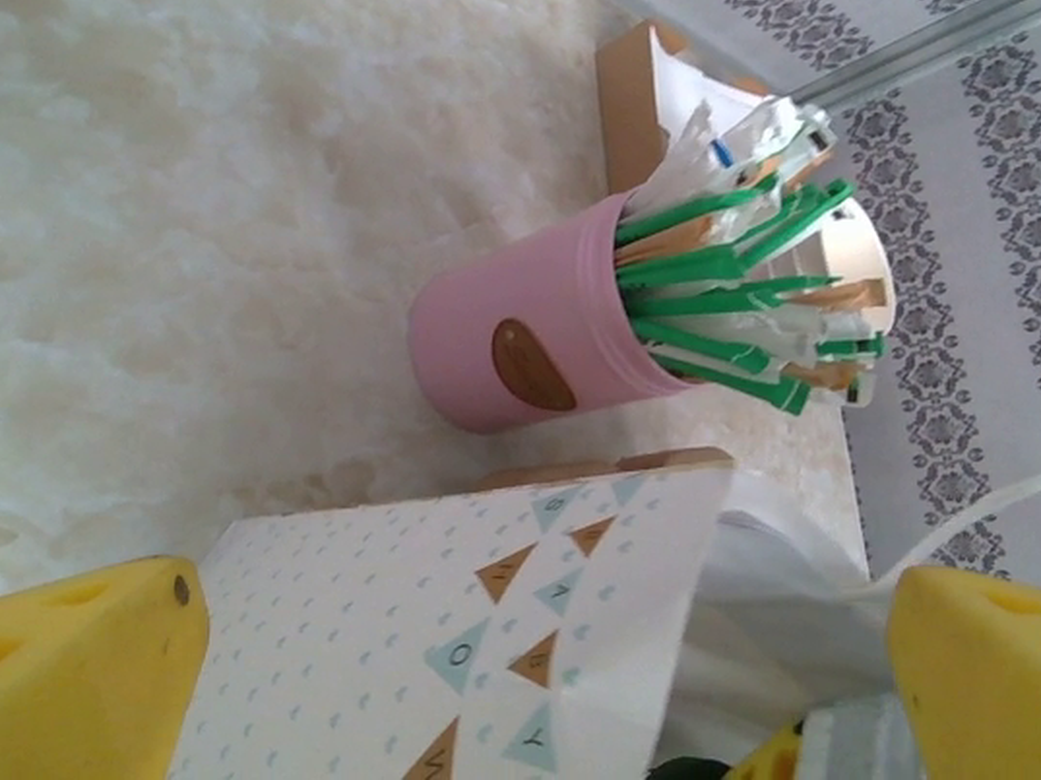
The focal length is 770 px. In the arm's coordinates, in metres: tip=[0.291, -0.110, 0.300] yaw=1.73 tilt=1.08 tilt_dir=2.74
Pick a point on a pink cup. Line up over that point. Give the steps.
Pink cup: pixel (516, 354)
Spot straight below the gripper: (7, 616)
Offset right in the picture ≈ 0.172 m
Offset up in the picture ≈ 0.125 m
Picture right, in the arm's axes = (cos(yaw), sin(yaw)) = (cos(1.73), sin(1.73)) = (-0.159, 0.987)
Picture up, in the arm's axes = (-sin(yaw), cos(yaw)) = (-0.987, -0.159)
Move = offset right * picture right + offset up * picture up = 0.172 * (-0.159, 0.987) + 0.125 * (-0.987, -0.159) = (-0.151, 0.150) m
New position = tip + move = (0.291, -0.110) + (-0.151, 0.150) = (0.140, 0.040) m
Distance to move = sqrt((-0.151)^2 + 0.150^2) = 0.213 m
Lined up before moving (within 0.02 m)? 0.213 >= 0.02, so no
